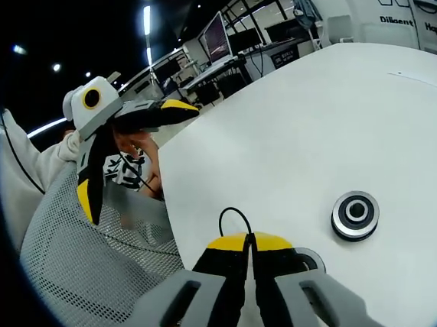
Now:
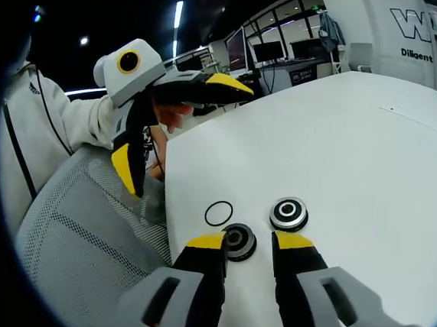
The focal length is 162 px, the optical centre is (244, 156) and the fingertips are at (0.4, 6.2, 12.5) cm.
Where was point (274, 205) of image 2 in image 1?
[337, 205]
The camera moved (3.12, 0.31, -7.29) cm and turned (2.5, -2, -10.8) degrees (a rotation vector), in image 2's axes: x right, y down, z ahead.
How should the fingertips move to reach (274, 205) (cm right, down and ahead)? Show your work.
Same point in image 1: (337, 205)
Lens distortion: too large to triangulate
Estimated depth ~ 17.9 cm
Right of the camera ~ 3.4 cm
Down from the camera ~ 5.6 cm
From the fingertips = (right, down, depth) - fingertips = (3.4, 5.6, 17.9) - (0.4, 6.2, 12.5) = (3.0, -0.6, 5.4) cm
Between the fingers? no
